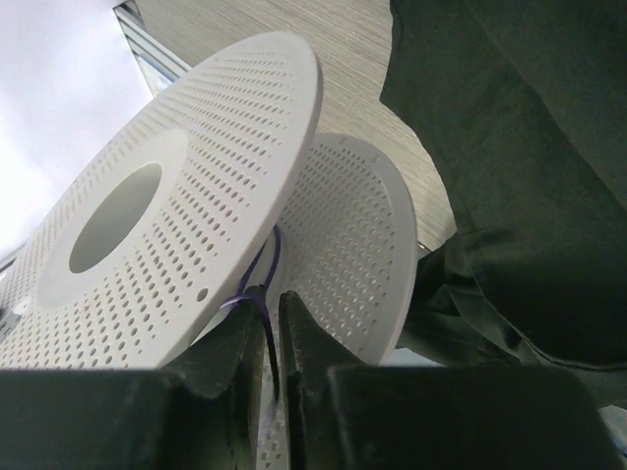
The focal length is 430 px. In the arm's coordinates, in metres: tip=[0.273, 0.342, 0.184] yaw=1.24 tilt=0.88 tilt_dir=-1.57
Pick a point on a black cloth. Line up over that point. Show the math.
Black cloth: at (544, 88)
Going straight down, the gripper lands at: (335, 237)
Error right in the image ≈ 0.011 m
Error up in the image ≈ 0.007 m
Image right, in the arm's axes = (cos(yaw), sin(yaw)) = (cos(1.24), sin(1.24)) = (0.325, 0.946)
Image up, in the arm's axes = (-sin(yaw), cos(yaw)) = (-0.946, 0.325)
Move = error right × image right + error up × image up = 0.011 × (0.325, 0.946) + 0.007 × (-0.946, 0.325) = (-0.003, 0.013) m
Goal = tip + move = (0.273, 0.342) + (-0.003, 0.013) = (0.270, 0.355) m
Length of the move = √((-0.003)² + 0.013²) = 0.013 m
Lined up before moving (within 0.02 m)? 0.013 < 0.02, so yes
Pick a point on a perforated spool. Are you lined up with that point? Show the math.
Perforated spool: at (115, 315)
Going straight down, the gripper lands at: (335, 237)
Error right in the image ≈ -0.018 m
Error up in the image ≈ 0.022 m, after correcting for the viewing angle (in raw pixels, the point is below the landing spot)
Image right, in the arm's axes = (cos(yaw), sin(yaw)) = (cos(1.24), sin(1.24)) = (0.325, 0.946)
Image up, in the arm's axes = (-sin(yaw), cos(yaw)) = (-0.946, 0.325)
Move = error right × image right + error up × image up = -0.018 × (0.325, 0.946) + 0.022 × (-0.946, 0.325) = (-0.027, -0.010) m
Goal = tip + move = (0.273, 0.342) + (-0.027, -0.010) = (0.246, 0.332) m
Length of the move = √((-0.027)² + (-0.010)²) = 0.029 m
Lined up (within 0.02 m)? 0.029 ≥ 0.02, so no
